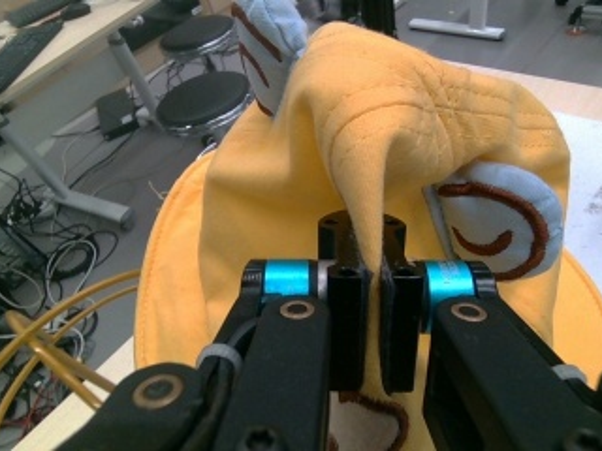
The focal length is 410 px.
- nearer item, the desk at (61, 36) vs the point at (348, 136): The point at (348, 136)
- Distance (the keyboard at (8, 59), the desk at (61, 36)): 18 centimetres
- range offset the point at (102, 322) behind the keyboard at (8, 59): 22 centimetres
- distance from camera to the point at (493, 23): 206 centimetres
